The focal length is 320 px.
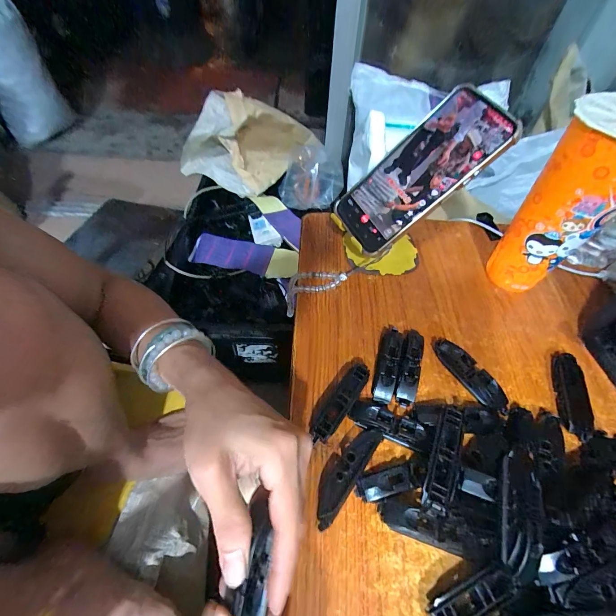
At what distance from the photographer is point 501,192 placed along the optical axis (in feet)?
3.02

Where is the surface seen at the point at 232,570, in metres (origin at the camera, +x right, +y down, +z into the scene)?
(-0.038, 0.132, 0.162)

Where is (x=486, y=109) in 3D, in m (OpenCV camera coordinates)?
(0.162, -0.181, 0.293)

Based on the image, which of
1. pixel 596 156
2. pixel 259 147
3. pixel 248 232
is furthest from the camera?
pixel 259 147

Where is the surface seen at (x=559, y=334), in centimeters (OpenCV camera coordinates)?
(27.4, 2.8, 34.9)

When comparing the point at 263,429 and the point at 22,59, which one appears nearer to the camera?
the point at 263,429

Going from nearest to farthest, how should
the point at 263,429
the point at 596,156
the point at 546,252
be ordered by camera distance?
the point at 263,429 < the point at 596,156 < the point at 546,252

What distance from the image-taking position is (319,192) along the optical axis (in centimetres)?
94.3

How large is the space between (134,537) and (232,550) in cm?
31.5

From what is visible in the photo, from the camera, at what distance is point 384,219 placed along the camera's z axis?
0.33 meters

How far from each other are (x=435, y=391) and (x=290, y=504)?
186mm

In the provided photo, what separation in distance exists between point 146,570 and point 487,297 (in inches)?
20.04

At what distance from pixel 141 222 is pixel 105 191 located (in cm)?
62.6

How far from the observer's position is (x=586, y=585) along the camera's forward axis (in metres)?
0.20

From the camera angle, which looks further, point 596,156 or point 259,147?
point 259,147

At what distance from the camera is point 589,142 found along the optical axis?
250 millimetres

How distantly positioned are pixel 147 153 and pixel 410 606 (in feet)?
6.55

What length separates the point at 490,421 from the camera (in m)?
0.27

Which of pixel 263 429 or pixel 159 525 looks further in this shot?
pixel 159 525

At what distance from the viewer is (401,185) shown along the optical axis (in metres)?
0.33

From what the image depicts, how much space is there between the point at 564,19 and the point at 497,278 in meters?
1.45

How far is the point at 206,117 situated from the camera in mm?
940

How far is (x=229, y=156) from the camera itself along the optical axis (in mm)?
984
